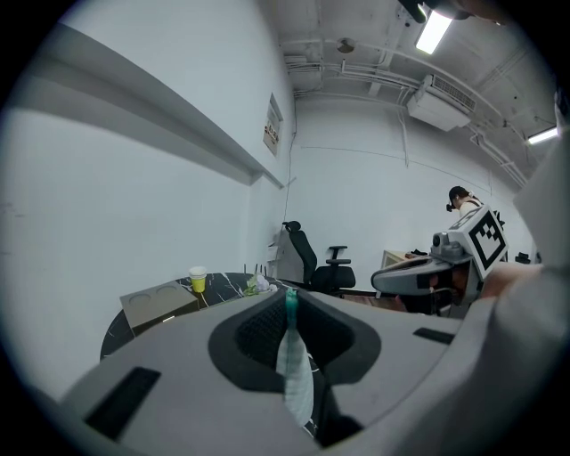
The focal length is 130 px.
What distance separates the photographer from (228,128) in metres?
0.57

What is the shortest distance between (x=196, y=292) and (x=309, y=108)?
2.62m

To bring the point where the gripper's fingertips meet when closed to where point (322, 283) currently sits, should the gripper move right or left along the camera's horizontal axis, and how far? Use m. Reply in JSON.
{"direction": "right", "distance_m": 0.364}

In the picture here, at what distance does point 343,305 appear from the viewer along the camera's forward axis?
0.08 m

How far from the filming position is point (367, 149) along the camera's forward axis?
1.62 m

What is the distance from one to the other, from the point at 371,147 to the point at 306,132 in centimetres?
98.6

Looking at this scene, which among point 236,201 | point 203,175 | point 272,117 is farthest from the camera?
point 272,117

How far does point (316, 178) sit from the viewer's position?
1795 mm

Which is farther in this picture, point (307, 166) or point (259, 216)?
point (307, 166)

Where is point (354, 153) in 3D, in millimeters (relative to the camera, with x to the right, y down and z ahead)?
(936, -1038, 1666)

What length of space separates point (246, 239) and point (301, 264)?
966 millimetres

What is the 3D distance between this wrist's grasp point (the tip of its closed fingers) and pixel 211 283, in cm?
65.2

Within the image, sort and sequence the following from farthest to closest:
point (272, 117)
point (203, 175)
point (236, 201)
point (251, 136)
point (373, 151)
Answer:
point (373, 151) > point (272, 117) > point (236, 201) > point (251, 136) > point (203, 175)

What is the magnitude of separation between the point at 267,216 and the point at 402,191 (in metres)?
1.89

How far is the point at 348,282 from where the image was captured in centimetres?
128.6

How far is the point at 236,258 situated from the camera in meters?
1.13

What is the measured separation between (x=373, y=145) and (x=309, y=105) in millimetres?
1193

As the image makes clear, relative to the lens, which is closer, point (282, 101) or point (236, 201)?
point (236, 201)

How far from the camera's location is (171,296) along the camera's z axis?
359mm

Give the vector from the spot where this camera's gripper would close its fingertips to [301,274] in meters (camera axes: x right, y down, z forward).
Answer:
(0.190, 0.656, 1.799)

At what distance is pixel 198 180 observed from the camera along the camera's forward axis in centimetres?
63.8

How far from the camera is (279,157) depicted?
1452 mm

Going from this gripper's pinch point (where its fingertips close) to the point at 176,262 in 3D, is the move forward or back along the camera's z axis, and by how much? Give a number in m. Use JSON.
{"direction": "forward", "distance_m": 0.440}

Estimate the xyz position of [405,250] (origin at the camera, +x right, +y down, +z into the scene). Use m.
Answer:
(1.728, 0.356, 1.595)

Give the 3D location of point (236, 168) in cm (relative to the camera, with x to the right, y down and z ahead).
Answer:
(-40.5, -45.6, 97.5)

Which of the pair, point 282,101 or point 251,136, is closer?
point 251,136

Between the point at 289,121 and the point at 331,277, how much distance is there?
2013 mm
